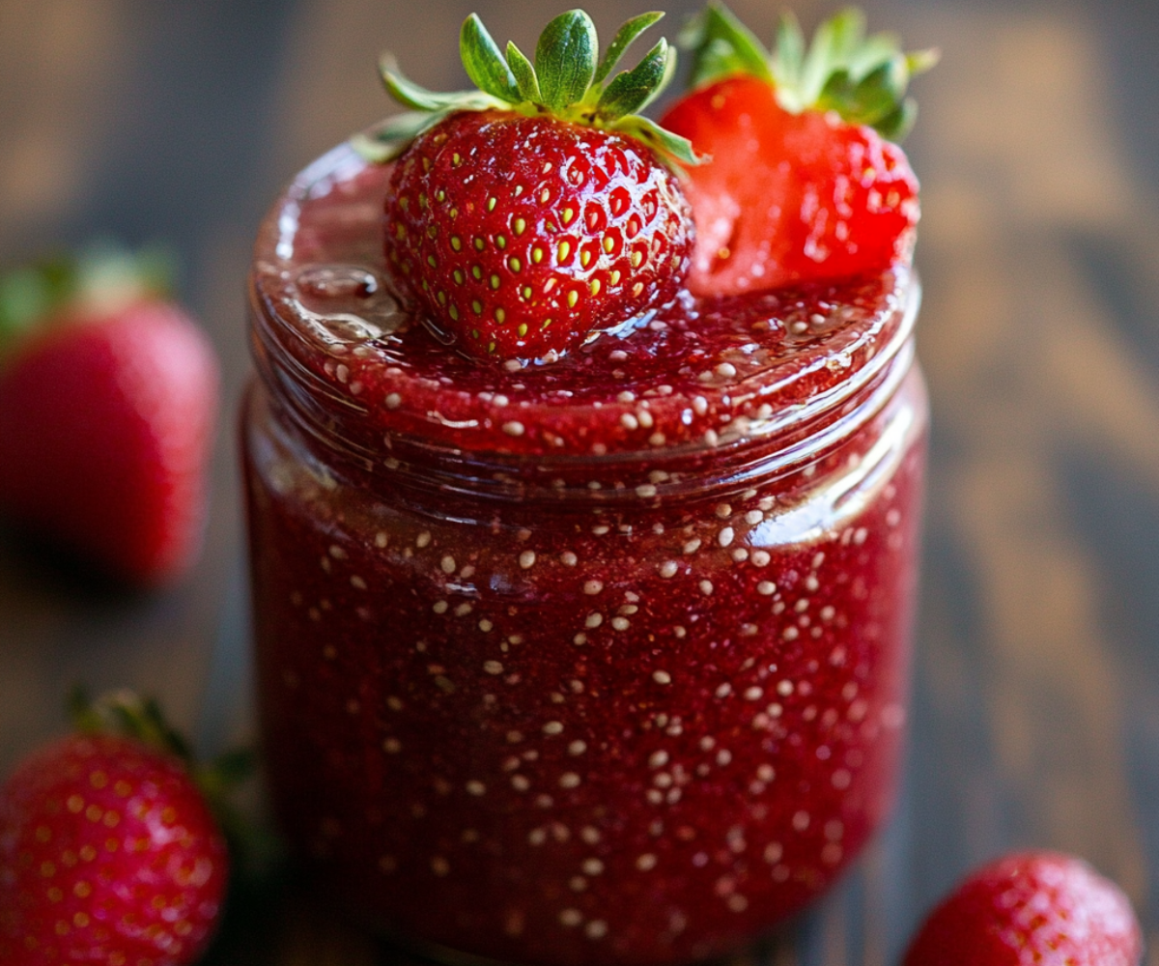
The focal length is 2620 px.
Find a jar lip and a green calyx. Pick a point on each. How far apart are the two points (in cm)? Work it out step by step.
Jar lip: at (561, 391), depth ≈ 25.8 cm
Green calyx: at (541, 85), depth ≈ 26.1 cm
Difference across the image ≈ 3.1 cm
Depth difference = 26.1 - 25.8 = 0.3 cm
Straight-line distance = √(difference across the image² + depth difference²) = √(3.1² + 0.3²) = 3.1 cm
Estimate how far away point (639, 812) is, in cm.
28.1
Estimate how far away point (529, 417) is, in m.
0.25
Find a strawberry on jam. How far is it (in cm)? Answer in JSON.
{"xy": [535, 195], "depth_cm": 25.7}
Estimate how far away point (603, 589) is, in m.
0.26
